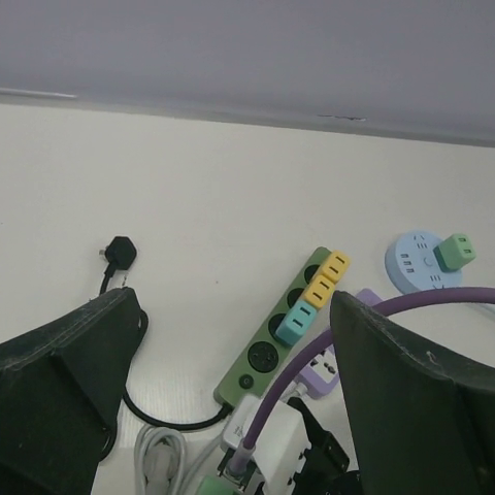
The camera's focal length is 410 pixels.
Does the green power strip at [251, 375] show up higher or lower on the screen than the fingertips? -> Lower.
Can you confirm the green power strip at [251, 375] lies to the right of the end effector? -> Yes.
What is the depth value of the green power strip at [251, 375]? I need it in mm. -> 454
